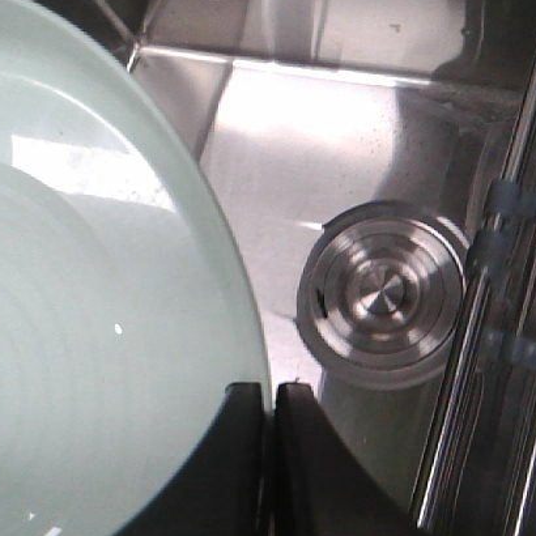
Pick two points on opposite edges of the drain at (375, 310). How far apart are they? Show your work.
True span ≈ 13.7 cm
Edge pixels: (357, 385), (401, 204)
Span in the image = √((401 - 357)² + (385 - 204)²) = 186 px
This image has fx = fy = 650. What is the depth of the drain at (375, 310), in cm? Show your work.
Depth = focal length × true span / span in the image = 650 × 13.7 / 186 = 47.9 cm
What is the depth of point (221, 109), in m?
0.553
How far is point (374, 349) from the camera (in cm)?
46.9
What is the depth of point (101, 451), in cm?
16.2
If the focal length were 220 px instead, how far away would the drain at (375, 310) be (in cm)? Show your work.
Depth = focal length × true span / span in the image = 220 × 13.7 / 186 = 16.2 cm
